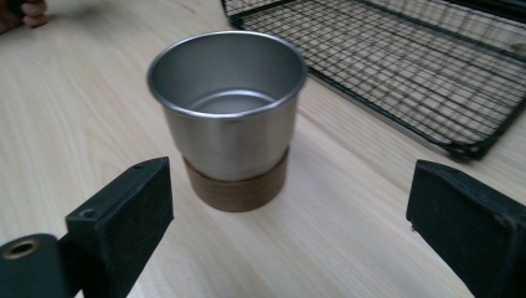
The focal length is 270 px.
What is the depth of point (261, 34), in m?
0.159
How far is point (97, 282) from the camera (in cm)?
5.9
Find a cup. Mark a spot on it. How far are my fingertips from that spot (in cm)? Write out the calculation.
Where the fingertips would meet: at (283, 164), depth ≈ 11.2 cm
Cup: at (228, 117), depth ≈ 11.1 cm
Forward = object depth - fingertip depth = 11.1 - 11.2 = -0.1 cm
Right of the fingertips ≈ -2.3 cm
Down from the fingertips ≈ -1.9 cm
Total distance = sqrt(forward^2 + right^2 + down^2) = sqrt((-0.1)^2 + (-2.3)^2 + (-1.9)^2) = 3.0 cm
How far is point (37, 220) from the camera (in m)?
0.168
